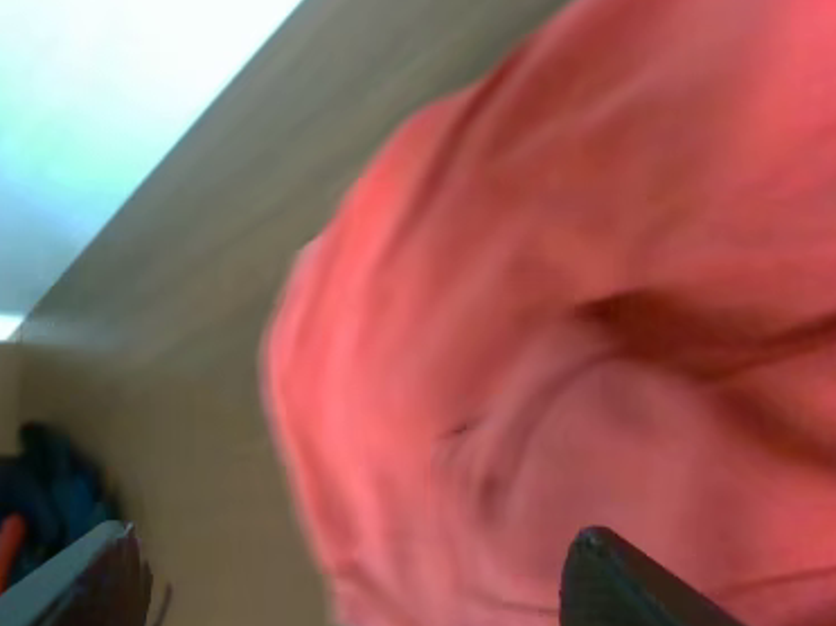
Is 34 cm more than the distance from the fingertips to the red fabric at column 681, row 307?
yes
